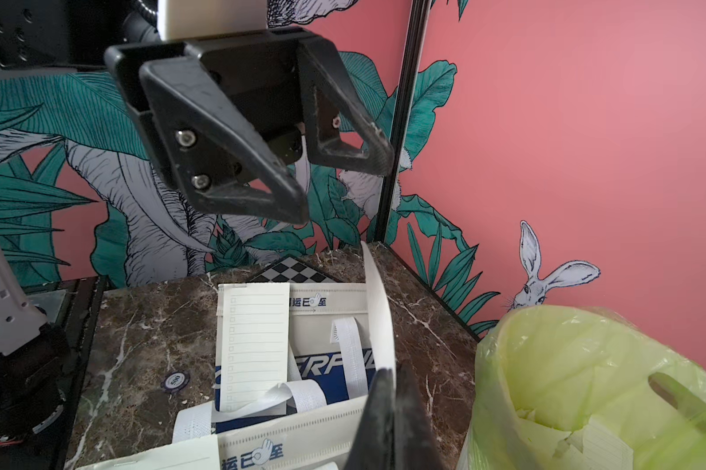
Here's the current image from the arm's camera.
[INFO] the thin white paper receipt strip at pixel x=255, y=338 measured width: 0.07 m
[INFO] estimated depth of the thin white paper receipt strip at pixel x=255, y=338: 0.34 m
